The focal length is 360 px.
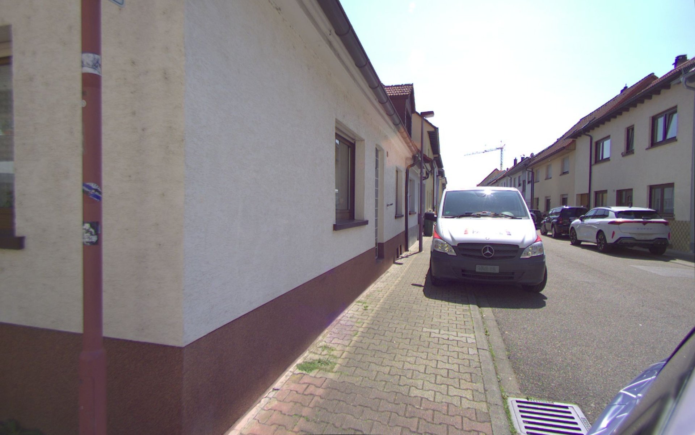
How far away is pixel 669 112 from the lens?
14.8m

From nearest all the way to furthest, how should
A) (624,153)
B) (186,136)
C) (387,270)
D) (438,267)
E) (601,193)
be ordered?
(186,136)
(438,267)
(387,270)
(624,153)
(601,193)

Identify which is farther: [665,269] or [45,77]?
[665,269]

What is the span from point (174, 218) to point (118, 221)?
39cm

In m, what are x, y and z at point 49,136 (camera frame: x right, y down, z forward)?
(-1.82, -0.46, 2.23)

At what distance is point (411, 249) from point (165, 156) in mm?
10941

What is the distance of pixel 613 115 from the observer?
18705 millimetres

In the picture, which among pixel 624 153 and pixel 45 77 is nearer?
pixel 45 77

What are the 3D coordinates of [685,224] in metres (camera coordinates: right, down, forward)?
(12.62, 0.40, 13.22)

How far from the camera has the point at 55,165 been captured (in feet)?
7.32

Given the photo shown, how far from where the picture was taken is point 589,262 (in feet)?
30.8

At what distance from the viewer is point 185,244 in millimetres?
1981

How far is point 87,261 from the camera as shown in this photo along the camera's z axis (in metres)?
2.17

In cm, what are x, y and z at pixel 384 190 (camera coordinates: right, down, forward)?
(90, -47, 783)

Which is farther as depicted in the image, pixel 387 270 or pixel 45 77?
pixel 387 270

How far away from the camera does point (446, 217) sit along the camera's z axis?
22.0 ft

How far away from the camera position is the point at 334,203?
520 centimetres

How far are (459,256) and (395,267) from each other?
274 cm

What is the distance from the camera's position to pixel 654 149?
50.4 feet

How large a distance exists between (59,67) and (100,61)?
82 cm

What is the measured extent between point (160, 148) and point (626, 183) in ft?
71.4

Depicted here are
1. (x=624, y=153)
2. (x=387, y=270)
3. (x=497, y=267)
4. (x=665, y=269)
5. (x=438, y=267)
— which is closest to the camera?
(x=497, y=267)

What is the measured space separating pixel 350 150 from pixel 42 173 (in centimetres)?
437
